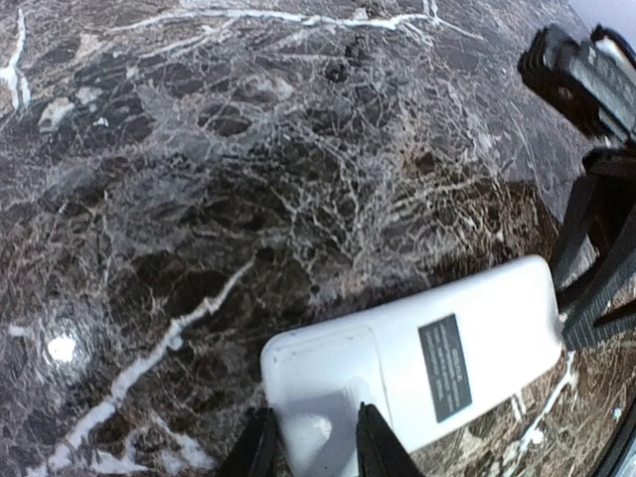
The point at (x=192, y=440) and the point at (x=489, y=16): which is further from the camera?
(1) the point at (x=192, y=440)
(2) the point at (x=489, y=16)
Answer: (2)
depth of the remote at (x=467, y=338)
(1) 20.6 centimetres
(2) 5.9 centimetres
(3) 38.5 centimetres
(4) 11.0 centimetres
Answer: (4)
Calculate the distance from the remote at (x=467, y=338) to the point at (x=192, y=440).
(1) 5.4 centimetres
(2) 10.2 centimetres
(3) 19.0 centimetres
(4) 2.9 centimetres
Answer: (2)
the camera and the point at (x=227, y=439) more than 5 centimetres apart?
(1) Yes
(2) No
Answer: (1)
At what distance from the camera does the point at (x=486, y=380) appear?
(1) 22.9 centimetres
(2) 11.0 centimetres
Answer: (2)
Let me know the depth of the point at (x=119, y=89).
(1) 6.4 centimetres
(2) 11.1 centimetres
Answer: (2)
